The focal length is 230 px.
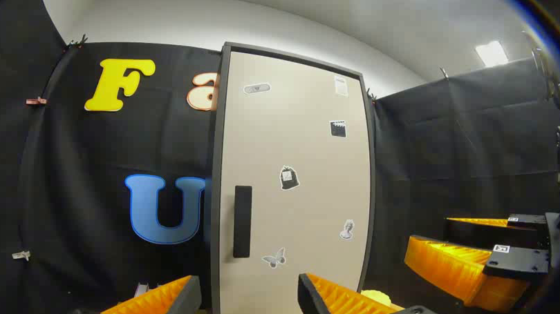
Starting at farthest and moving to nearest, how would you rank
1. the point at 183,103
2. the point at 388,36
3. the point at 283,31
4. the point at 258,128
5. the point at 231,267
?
the point at 388,36
the point at 283,31
the point at 183,103
the point at 258,128
the point at 231,267

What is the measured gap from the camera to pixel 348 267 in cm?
45.2

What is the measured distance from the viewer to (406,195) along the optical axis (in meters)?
1.203

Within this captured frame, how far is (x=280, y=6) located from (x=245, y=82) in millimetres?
1673

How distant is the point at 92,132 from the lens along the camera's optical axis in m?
0.642

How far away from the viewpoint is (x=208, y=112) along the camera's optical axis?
0.915 m

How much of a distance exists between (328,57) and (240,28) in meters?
0.685

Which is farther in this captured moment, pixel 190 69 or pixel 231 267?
pixel 190 69

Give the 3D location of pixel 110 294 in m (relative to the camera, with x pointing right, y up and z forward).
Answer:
(-0.675, -0.640, 0.530)

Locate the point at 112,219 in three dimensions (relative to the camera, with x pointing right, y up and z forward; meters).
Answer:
(-0.623, -0.259, 0.623)

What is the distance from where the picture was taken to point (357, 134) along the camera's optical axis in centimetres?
52.3

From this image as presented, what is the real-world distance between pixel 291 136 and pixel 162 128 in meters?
0.604

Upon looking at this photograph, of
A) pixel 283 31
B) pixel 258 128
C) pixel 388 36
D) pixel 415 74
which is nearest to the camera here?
pixel 258 128

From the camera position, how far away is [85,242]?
53.9cm

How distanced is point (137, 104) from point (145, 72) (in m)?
0.200

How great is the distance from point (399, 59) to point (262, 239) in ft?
8.463

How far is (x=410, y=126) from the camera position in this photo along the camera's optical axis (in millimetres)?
1286

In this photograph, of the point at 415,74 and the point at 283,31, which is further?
the point at 415,74

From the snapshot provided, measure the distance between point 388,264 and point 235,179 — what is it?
1287 millimetres

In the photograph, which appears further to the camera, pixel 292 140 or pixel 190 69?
pixel 190 69

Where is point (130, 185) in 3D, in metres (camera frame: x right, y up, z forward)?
(-0.555, -0.113, 0.682)

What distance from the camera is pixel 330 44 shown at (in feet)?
5.139

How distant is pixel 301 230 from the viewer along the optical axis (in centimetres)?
42.6
